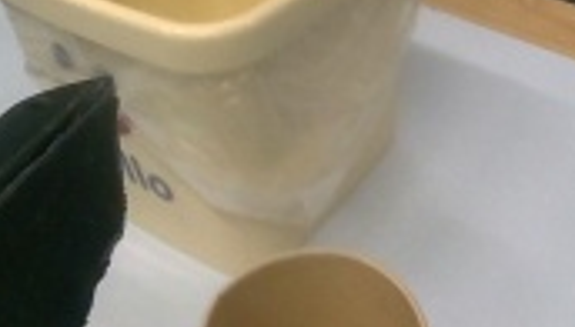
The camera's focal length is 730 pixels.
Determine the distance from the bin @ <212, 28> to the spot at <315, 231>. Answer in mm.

153mm.

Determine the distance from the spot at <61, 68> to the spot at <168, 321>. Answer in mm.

124mm.

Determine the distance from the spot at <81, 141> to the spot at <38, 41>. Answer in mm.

264mm.

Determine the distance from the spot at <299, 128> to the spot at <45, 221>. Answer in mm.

219mm.

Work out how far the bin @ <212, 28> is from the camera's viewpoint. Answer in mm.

255mm.

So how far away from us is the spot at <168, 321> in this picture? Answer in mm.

346mm.

